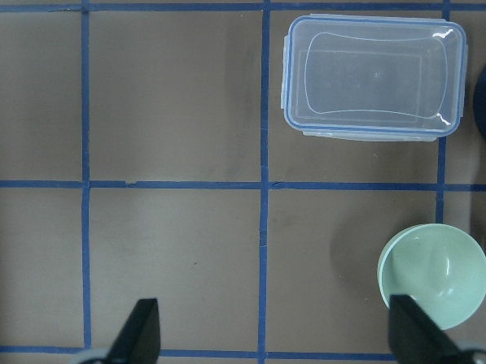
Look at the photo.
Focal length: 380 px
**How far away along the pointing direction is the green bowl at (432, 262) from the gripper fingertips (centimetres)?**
34.3

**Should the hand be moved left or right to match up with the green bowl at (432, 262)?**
right

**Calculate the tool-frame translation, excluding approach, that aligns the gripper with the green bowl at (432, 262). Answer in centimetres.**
right 24.4 and down 10.2

